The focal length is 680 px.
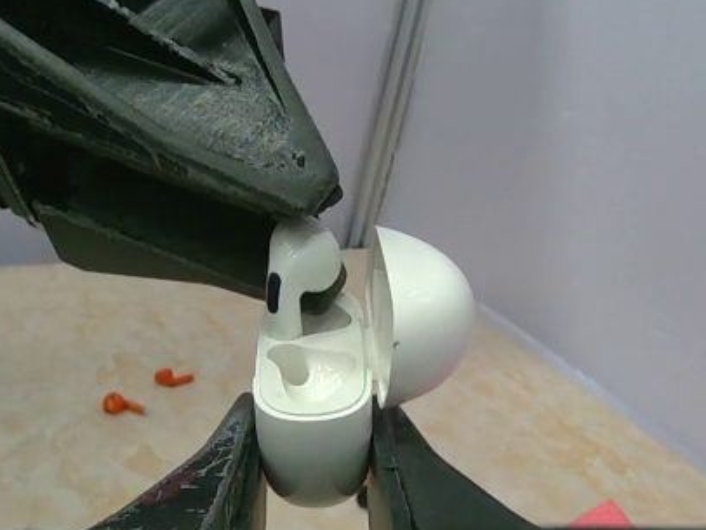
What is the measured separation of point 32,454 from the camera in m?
0.44

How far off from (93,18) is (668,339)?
64.2 cm

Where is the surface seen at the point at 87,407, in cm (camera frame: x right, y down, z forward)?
(-19.9, 10.7, 50.2)

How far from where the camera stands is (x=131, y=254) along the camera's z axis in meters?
0.15

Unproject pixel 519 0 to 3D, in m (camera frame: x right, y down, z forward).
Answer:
(0.185, -0.293, 0.781)

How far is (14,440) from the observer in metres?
0.45

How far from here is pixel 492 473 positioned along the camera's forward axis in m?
0.54

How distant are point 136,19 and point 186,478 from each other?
91mm

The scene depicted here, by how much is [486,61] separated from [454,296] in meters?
0.76

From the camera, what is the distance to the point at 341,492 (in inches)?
4.57

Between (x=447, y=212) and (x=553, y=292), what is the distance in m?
0.19

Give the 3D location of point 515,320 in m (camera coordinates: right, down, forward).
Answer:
(0.194, 0.067, 0.812)

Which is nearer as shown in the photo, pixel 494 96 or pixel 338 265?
pixel 338 265

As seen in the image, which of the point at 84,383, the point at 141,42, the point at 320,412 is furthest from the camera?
the point at 84,383

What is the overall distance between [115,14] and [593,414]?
63.6 cm

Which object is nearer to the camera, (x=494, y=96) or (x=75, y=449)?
(x=75, y=449)

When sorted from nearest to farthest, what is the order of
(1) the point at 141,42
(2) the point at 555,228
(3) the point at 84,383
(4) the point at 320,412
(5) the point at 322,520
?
(4) the point at 320,412 < (1) the point at 141,42 < (5) the point at 322,520 < (3) the point at 84,383 < (2) the point at 555,228

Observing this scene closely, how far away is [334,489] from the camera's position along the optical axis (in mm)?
115

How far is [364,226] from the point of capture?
99.6cm

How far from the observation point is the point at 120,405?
0.51 metres

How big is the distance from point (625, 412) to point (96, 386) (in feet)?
1.66

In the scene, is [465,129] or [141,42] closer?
[141,42]

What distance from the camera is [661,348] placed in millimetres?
664
